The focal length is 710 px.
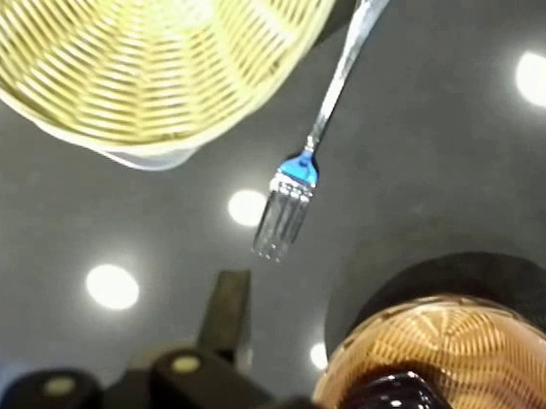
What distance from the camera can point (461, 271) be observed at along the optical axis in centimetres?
45.6

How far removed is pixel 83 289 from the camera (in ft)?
1.746

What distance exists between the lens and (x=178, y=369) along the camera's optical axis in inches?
4.42

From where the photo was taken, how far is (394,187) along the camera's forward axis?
0.433 meters

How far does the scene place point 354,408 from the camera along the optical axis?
47.9cm

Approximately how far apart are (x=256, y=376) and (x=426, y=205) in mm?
202

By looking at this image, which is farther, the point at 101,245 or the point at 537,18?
the point at 101,245

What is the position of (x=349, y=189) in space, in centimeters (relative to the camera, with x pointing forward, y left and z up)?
(44.1, -4.8, 0.9)

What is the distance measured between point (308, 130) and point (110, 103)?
0.415ft

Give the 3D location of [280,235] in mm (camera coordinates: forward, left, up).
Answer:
(467, -6, -20)

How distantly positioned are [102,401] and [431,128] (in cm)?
32.9

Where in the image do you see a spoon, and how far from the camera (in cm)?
[398, 402], 48.1 cm

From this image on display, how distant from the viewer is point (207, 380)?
11.1cm

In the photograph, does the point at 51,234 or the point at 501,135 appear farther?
the point at 51,234

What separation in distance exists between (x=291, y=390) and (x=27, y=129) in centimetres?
26.8

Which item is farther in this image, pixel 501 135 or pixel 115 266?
pixel 115 266

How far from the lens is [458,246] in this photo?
44.6cm

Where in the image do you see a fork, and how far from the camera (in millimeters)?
(332,88), 403 millimeters

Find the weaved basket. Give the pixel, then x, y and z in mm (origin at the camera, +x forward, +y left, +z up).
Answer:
[147, 3], at (354, 60, 98)

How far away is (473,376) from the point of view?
19.32 inches
